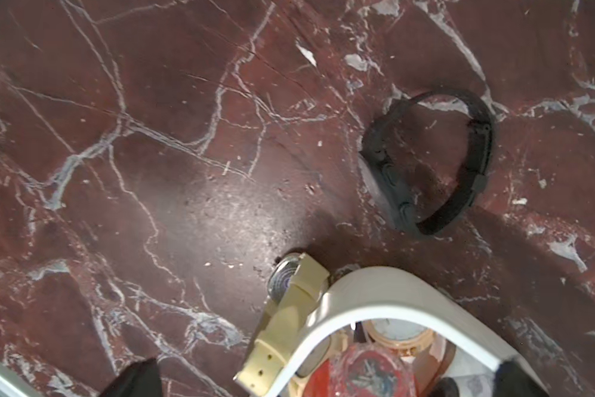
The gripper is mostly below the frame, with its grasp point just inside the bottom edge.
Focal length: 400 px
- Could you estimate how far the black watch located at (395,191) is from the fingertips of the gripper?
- 4.2 inches
